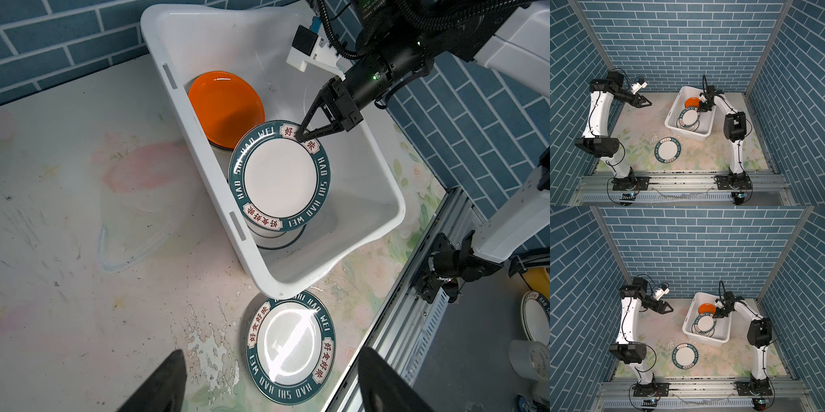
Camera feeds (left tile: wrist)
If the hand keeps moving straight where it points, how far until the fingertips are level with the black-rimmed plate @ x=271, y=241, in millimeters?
337 mm
